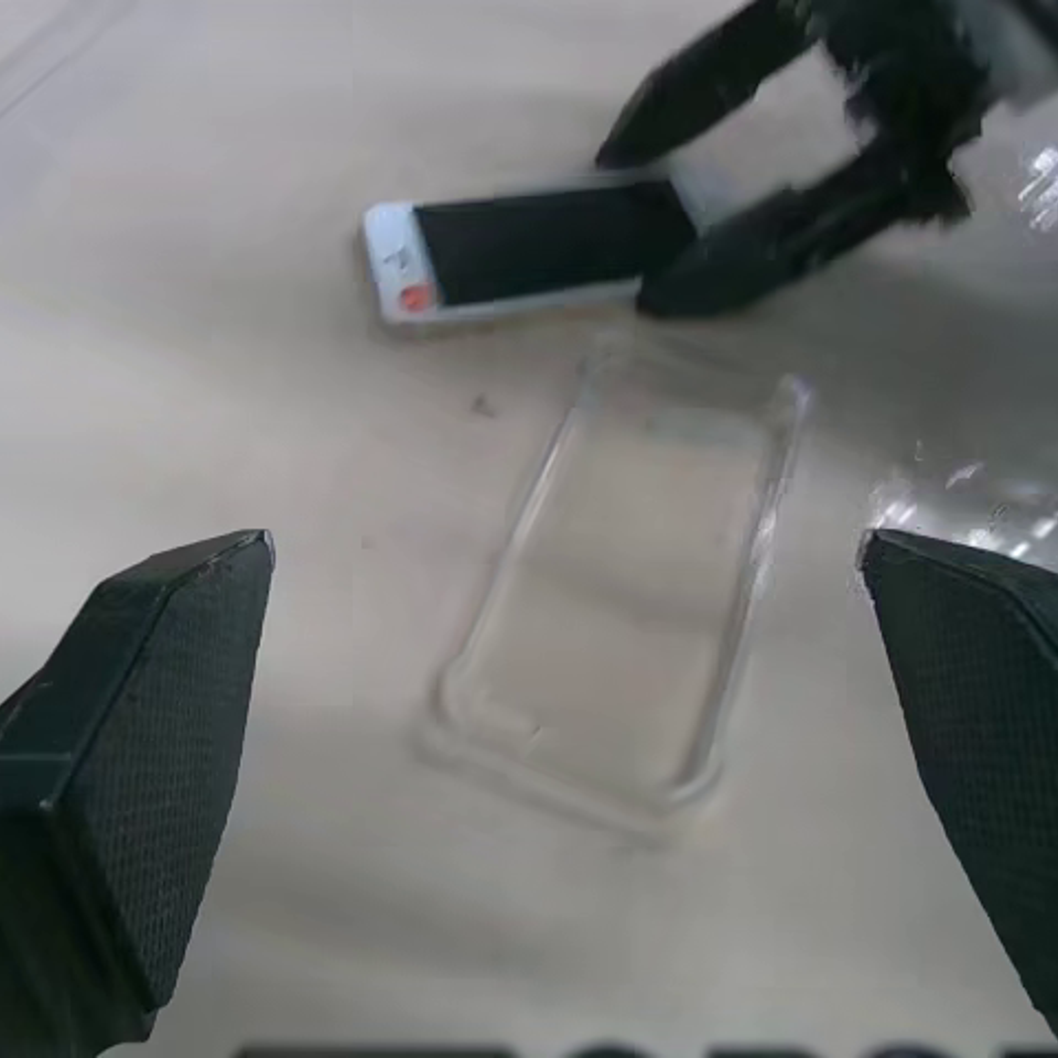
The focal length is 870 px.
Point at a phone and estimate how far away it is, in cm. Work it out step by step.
Location: (481, 258)
Endpoints: (371, 268), (697, 229)
Size in the image = √((697 - 371)² + (268 - 229)²) = 328 px
True size ≈ 10.1 cm
Depth = focal length · true size / size in the image = 870 · 10.1 / 328 = 26.8 cm
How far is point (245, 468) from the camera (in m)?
0.211
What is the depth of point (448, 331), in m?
0.240
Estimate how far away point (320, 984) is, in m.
0.140
